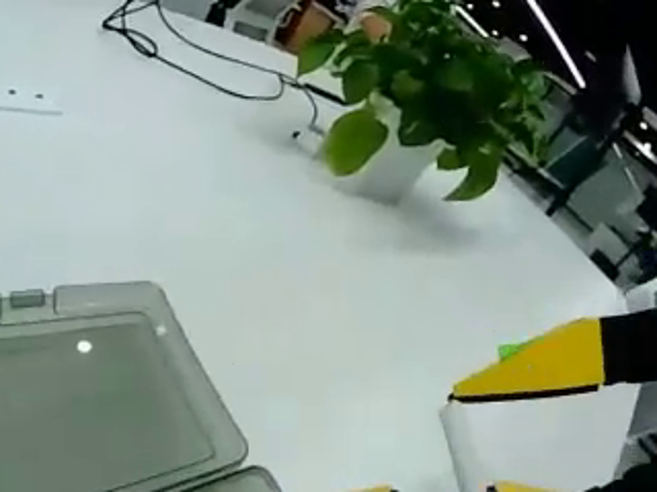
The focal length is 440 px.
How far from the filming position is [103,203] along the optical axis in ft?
1.02

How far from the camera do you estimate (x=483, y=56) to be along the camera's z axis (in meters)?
0.49

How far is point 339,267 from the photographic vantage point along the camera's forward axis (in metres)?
0.42

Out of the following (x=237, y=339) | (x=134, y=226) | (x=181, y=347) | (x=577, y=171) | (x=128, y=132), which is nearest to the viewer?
(x=181, y=347)

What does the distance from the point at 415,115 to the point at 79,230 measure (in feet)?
1.33

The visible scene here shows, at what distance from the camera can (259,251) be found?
377mm

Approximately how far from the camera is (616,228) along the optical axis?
4337mm

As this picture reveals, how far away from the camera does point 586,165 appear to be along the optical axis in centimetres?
165.7

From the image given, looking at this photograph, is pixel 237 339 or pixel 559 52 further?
pixel 559 52

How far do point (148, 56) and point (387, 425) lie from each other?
0.61 m

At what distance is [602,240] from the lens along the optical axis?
4347 millimetres

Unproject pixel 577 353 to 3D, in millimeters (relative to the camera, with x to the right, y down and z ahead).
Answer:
(71, 31, 107)

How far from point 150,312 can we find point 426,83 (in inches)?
16.69

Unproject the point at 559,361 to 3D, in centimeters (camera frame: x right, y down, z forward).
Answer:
(6.6, 3.3, 10.8)

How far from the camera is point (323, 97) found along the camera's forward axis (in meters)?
0.92

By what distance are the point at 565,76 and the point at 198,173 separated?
18.529 feet

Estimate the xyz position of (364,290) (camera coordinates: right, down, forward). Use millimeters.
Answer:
(35, 43, 418)

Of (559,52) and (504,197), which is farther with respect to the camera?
(559,52)

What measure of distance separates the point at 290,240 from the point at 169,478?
0.930ft

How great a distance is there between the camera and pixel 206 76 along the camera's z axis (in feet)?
2.12

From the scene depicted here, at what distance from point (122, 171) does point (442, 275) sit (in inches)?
15.71

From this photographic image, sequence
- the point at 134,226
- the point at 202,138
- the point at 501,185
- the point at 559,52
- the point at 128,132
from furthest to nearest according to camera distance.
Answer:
the point at 559,52 → the point at 501,185 → the point at 202,138 → the point at 128,132 → the point at 134,226

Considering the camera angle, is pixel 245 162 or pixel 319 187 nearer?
pixel 245 162
